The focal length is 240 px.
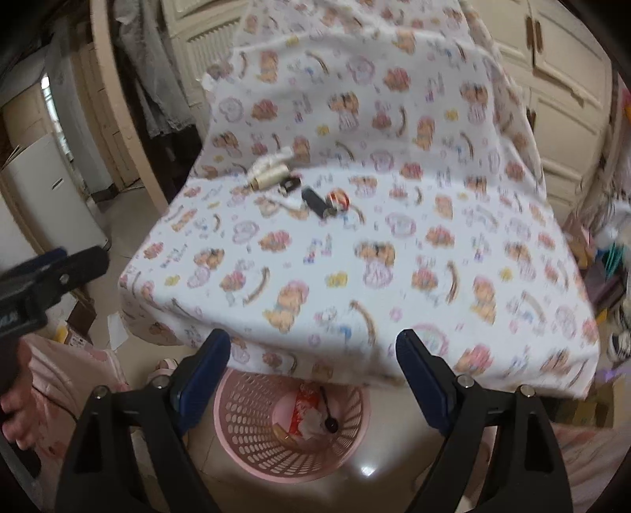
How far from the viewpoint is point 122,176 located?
159.1 centimetres

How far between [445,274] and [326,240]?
0.12 meters

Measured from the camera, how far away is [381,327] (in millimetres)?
167

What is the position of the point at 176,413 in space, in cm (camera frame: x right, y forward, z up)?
(-4.4, 5.8, -4.7)

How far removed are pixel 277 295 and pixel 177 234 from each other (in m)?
0.18

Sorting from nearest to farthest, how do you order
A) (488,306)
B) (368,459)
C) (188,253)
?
(488,306)
(188,253)
(368,459)

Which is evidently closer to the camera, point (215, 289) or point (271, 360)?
point (215, 289)

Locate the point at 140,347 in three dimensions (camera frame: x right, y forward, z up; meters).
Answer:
(-0.582, 0.623, -0.273)

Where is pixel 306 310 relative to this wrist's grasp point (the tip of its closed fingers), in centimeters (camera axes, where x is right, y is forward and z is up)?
(-0.7, 5.5, 0.2)

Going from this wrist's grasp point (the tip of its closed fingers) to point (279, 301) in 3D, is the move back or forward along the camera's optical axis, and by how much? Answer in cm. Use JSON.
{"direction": "forward", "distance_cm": 6.4}

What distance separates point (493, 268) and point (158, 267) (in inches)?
14.06

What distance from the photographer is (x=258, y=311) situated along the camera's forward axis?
0.19m

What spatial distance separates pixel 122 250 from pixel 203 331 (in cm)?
122.0

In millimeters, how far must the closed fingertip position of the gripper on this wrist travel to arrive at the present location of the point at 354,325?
51

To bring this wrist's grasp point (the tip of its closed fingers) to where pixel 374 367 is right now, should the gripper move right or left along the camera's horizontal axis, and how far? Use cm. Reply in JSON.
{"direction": "right", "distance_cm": 4.3}

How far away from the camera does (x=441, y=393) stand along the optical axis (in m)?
0.06

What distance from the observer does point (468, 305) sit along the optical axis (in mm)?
167

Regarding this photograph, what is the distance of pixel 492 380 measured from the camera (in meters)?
0.14

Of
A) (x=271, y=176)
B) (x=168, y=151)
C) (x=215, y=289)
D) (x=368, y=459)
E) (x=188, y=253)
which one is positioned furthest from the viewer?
(x=168, y=151)

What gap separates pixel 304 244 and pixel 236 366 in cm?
17.4

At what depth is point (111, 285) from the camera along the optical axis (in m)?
0.86

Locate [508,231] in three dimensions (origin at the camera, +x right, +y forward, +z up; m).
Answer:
(0.229, 0.215, 0.041)

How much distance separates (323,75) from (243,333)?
29.1 centimetres

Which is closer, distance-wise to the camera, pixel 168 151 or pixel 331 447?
pixel 331 447

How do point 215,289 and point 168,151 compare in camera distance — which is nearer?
point 215,289

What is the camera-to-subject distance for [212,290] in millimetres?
208

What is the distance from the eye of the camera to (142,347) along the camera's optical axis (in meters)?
0.62
